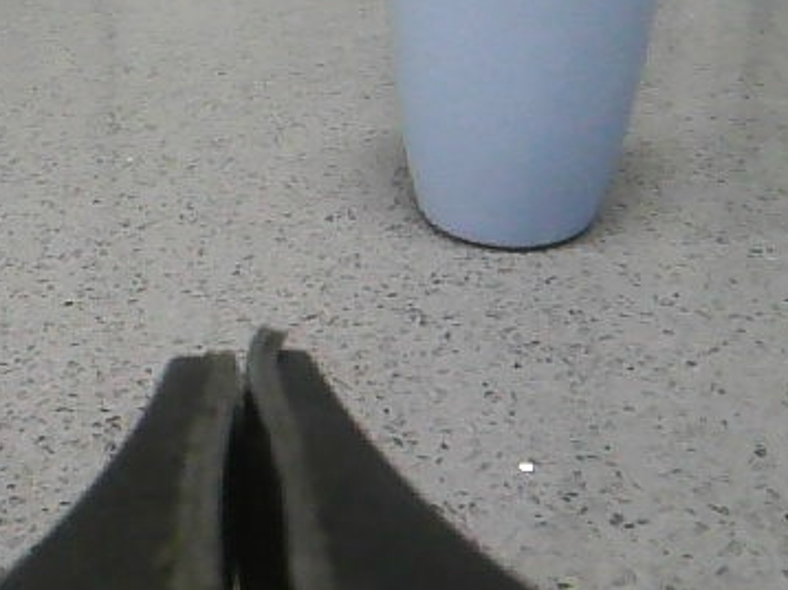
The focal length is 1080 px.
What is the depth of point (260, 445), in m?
0.103
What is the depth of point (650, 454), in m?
0.232
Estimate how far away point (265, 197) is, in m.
0.356
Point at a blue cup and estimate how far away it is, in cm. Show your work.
Position in the image: (533, 45)
Edges: (397, 48), (648, 48)
Apparent span = 648 − 397 = 251 px
True span ≈ 6.7 cm
Distance from the camera = focal length × true span ÷ apparent span = 1080 × 6.7 ÷ 251 = 28.8 cm
